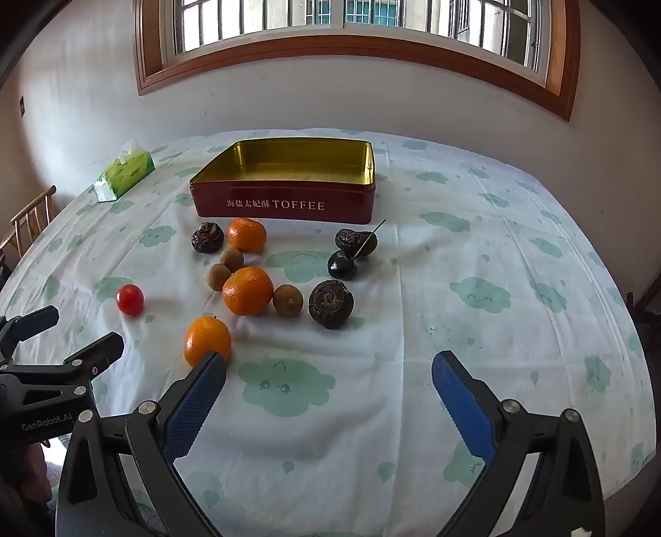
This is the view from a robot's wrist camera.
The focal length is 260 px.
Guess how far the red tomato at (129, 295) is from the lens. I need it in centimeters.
I'd say 18.6 cm.

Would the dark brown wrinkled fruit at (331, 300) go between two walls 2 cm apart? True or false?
false

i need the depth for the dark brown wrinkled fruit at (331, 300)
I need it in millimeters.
192 mm.

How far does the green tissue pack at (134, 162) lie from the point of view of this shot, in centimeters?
I'd estimate 39.1 cm.

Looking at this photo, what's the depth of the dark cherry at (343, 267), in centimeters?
It's 22.1 cm away.

